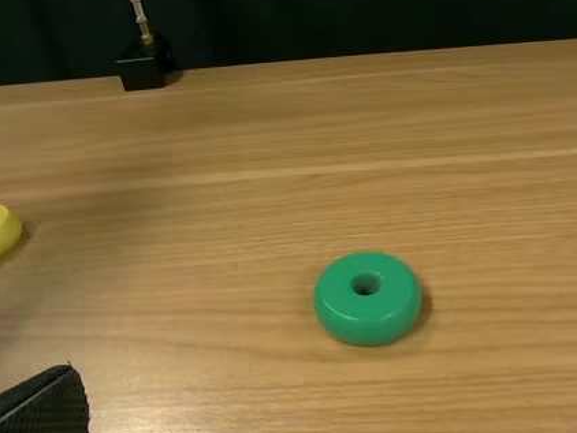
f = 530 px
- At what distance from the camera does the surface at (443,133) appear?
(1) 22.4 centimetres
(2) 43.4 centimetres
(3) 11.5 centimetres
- 2
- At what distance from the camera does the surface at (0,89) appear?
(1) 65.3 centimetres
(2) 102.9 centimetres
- 1
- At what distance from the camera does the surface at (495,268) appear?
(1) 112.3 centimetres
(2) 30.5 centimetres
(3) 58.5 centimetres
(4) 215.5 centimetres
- 2
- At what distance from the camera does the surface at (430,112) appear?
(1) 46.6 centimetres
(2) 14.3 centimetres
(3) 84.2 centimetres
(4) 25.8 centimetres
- 1
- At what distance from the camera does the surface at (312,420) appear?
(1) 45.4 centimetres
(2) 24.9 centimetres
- 2
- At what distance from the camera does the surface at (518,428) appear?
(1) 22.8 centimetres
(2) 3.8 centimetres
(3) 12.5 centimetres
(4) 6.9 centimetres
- 1
